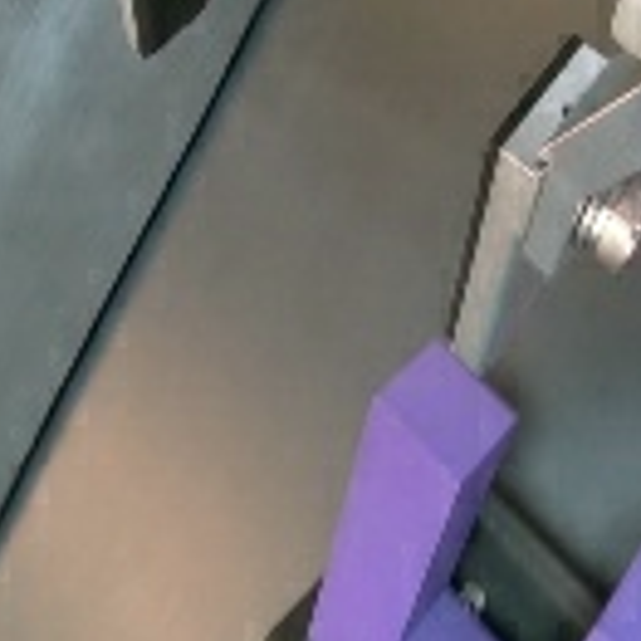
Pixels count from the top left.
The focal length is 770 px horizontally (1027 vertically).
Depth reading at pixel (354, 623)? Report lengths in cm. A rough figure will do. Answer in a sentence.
Pixel (354, 623) appears at a camera distance of 25 centimetres.
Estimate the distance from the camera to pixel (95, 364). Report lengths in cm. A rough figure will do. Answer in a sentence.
From where the picture was taken, pixel (95, 364) is about 37 centimetres away.
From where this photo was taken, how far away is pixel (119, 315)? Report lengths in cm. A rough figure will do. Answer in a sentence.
In camera coordinates, pixel (119, 315) has a depth of 37 centimetres.
